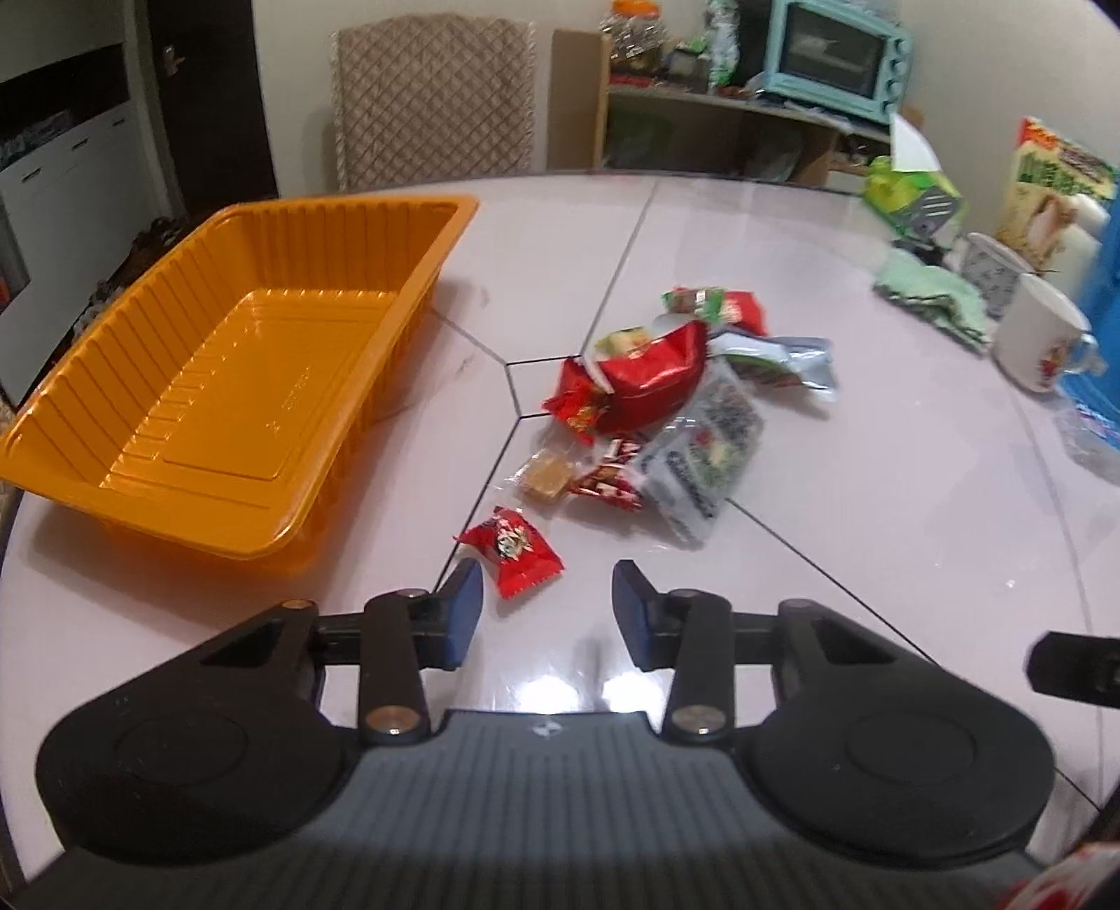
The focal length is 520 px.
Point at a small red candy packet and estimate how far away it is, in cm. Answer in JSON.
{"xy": [523, 557], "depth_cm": 20.0}
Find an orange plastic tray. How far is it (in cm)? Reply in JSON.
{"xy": [200, 418], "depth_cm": 26.2}
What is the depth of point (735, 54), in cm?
95.2
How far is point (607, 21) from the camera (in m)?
0.92
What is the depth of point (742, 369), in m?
0.29
